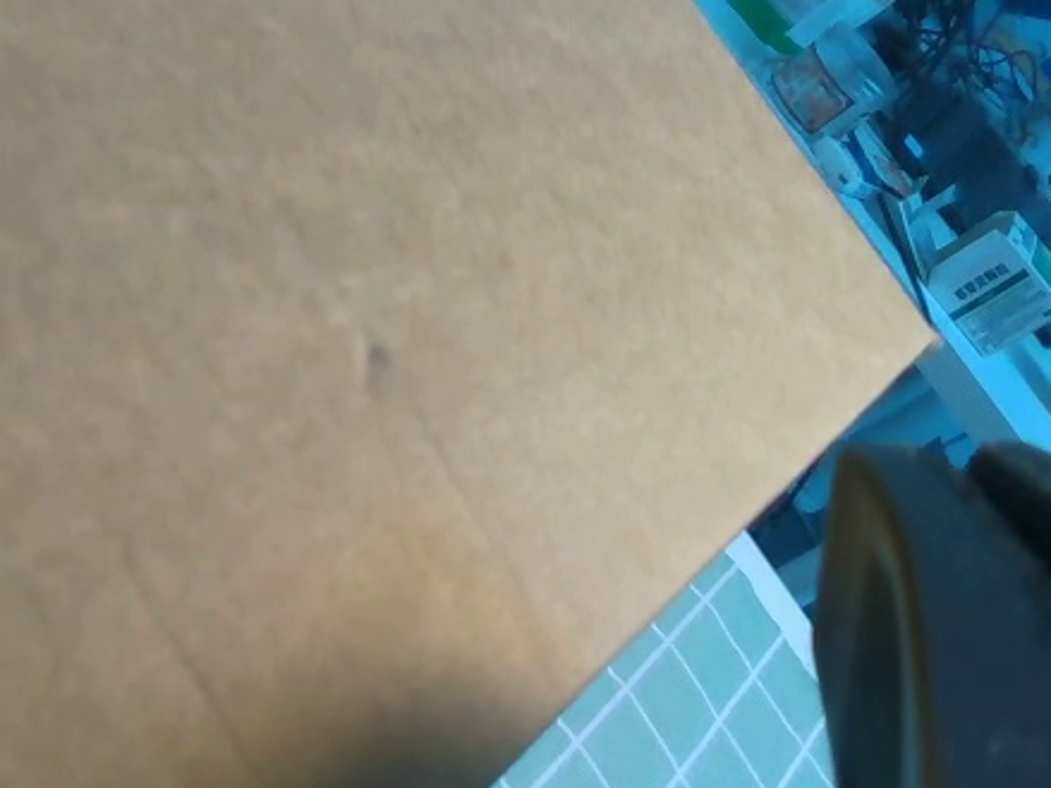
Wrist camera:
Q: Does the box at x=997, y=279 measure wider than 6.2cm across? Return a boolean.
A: True
